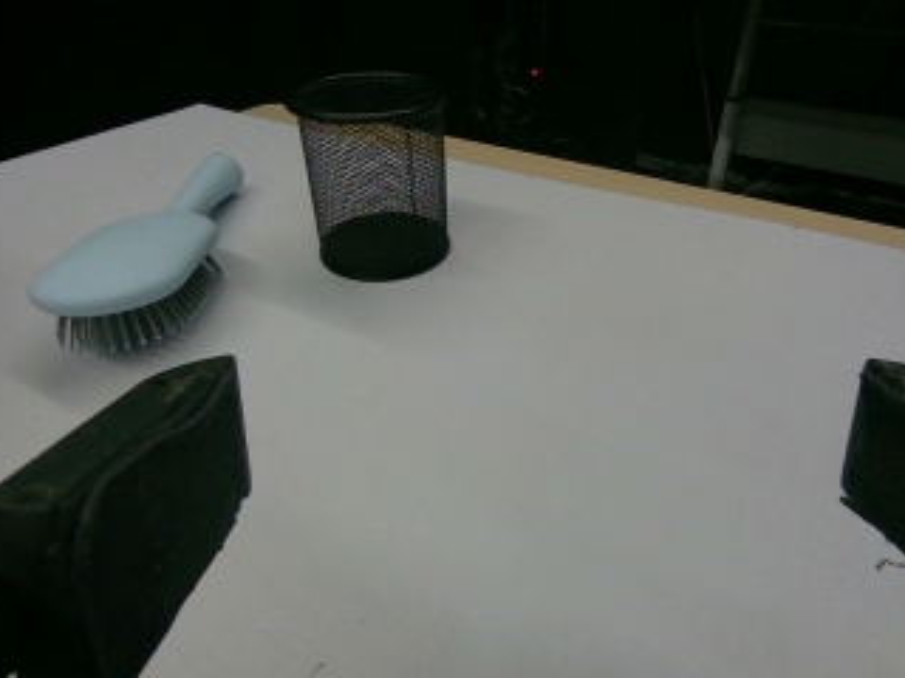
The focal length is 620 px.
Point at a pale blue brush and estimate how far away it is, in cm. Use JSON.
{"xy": [125, 289], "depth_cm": 28.3}
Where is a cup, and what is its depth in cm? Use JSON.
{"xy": [383, 159], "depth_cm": 32.4}
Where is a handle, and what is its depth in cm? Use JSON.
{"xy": [216, 179], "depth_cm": 44.0}
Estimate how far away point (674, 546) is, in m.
0.221
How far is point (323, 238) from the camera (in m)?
0.367
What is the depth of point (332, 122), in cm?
30.8
